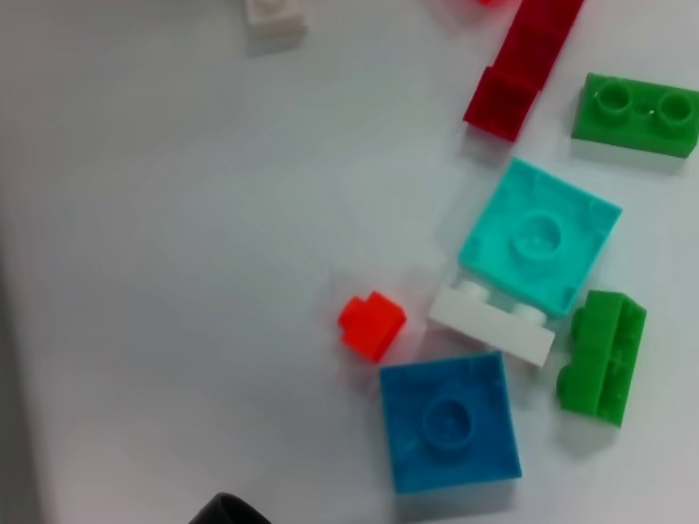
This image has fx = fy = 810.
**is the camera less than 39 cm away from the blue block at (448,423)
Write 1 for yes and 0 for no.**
1

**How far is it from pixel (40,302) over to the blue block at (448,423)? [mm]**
~120 mm

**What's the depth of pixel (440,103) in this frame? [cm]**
~23.2 cm

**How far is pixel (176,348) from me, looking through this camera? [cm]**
~22.7 cm

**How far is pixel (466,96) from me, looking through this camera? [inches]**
~9.1 in

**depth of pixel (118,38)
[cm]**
~24.9 cm

